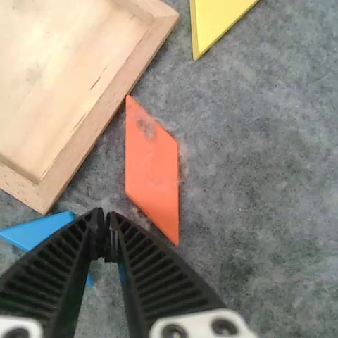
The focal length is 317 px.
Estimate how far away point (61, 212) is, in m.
0.14
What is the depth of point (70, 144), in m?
0.15
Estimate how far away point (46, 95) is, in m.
0.15
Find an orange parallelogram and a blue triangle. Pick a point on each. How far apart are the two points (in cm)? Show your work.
Orange parallelogram: at (151, 165), depth ≈ 14.9 cm
Blue triangle: at (40, 231), depth ≈ 13.9 cm
Offset in the image plane ≈ 5.7 cm
Depth offset = 14.9 - 13.9 = 1.0 cm
Straight-line distance = sqrt(offset in the image plane^2 + depth offset^2) = sqrt(5.7^2 + 1.0^2) = 5.8 cm
